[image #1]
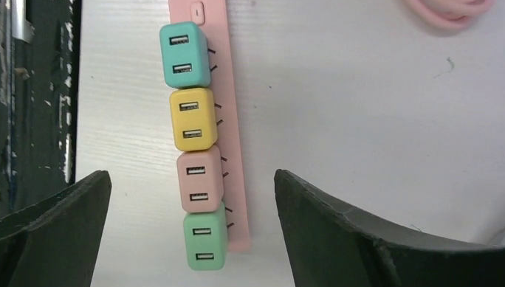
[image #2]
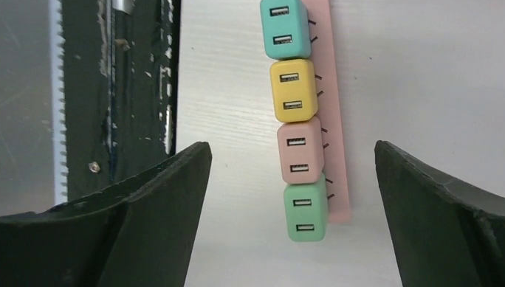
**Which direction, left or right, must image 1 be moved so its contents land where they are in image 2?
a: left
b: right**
b

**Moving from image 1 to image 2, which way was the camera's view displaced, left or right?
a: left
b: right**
a

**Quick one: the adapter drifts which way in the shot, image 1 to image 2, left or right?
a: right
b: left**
a

